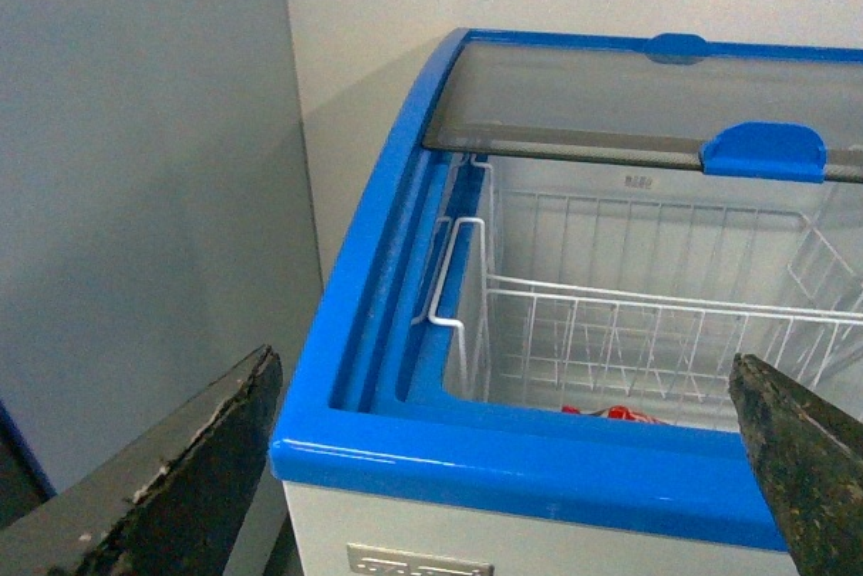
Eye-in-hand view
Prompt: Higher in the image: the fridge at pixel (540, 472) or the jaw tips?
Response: The jaw tips.

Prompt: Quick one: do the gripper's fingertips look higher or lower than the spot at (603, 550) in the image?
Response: Higher.

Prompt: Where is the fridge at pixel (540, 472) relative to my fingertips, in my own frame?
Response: 2.5 centimetres to the right / 11.6 centimetres down / 7.0 centimetres forward.

